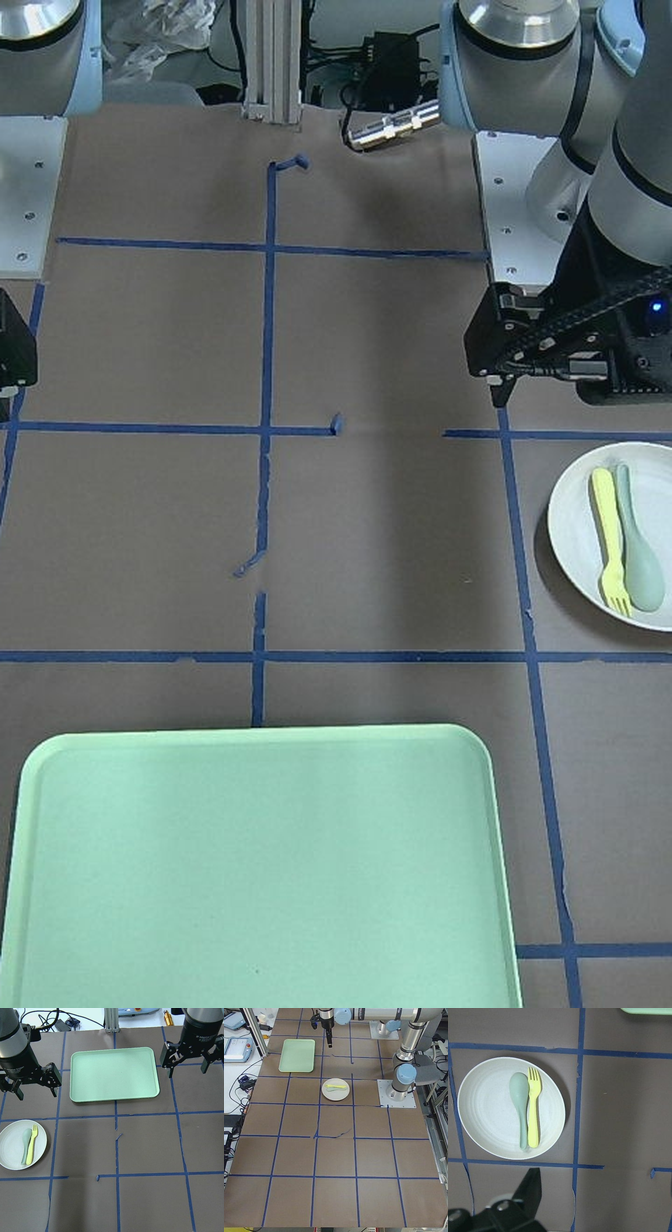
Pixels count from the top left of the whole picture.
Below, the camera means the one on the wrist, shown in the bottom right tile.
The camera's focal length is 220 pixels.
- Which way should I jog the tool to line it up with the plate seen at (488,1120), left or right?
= left
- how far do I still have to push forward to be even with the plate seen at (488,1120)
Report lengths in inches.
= 10.6
